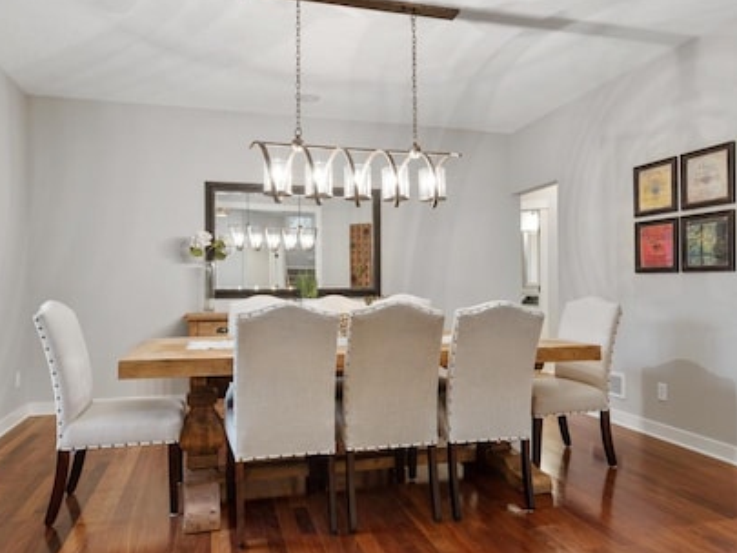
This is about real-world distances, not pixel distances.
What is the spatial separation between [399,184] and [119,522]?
2188 mm

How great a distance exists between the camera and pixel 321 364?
2434mm

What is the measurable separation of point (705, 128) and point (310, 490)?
3152 millimetres

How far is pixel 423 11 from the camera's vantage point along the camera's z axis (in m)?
3.14

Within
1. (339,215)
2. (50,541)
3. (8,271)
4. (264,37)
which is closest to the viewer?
(50,541)

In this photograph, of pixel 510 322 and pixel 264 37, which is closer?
pixel 510 322

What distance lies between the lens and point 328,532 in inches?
98.5

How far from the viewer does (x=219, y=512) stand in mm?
2559

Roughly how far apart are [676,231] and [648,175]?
454mm

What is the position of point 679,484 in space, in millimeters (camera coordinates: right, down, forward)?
(1599, 1070, 3063)

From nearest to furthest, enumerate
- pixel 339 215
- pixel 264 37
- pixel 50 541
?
pixel 50 541 < pixel 264 37 < pixel 339 215

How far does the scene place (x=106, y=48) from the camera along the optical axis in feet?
12.0

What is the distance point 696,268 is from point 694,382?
0.71 metres

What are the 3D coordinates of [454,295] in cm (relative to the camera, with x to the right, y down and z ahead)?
(83, 18, 570)

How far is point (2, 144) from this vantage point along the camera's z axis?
405cm

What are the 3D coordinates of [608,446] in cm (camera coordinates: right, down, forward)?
(135, 96, 334)

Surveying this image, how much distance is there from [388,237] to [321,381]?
319 centimetres

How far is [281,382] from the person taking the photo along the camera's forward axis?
240 centimetres

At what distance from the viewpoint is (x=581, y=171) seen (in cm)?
473

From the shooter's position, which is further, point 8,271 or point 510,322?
point 8,271

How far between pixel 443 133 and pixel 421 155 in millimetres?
2718

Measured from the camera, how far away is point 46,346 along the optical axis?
245 cm

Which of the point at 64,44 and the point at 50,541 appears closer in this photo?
the point at 50,541
